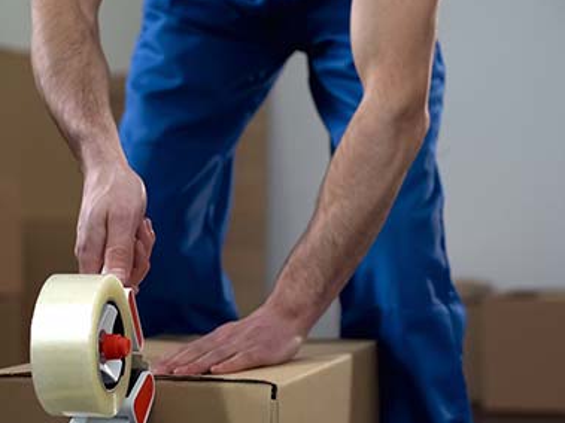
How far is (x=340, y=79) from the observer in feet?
5.47

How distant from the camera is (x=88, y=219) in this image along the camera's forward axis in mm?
1274

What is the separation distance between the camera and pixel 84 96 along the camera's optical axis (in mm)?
1450

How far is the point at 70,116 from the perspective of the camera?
4.72 feet

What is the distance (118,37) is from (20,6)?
373 millimetres

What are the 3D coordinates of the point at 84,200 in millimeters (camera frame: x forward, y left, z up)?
(1323, 190, 11)

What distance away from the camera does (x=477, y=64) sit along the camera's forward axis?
422 cm

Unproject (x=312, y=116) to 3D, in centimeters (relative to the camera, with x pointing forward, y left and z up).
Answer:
(437, -9, 30)

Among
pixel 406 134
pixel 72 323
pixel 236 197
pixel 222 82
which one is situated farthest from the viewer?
pixel 236 197

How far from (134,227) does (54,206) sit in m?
2.36

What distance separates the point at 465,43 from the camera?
4.23 m

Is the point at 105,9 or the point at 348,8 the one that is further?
the point at 105,9

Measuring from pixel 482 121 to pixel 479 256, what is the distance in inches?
16.2

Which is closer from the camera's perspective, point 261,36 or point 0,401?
point 0,401

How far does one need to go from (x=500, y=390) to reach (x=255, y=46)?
2.27 metres

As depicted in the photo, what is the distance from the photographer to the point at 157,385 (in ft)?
3.76

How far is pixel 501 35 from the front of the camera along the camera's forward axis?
421cm

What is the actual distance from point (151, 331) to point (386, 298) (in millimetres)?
288

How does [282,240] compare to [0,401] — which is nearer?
[0,401]

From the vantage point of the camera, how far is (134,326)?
1.16 m

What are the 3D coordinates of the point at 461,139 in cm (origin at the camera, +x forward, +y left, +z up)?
(425, -54, 22)

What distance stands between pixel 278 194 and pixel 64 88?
290cm

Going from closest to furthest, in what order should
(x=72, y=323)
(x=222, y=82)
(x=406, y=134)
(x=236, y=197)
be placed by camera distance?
1. (x=72, y=323)
2. (x=406, y=134)
3. (x=222, y=82)
4. (x=236, y=197)
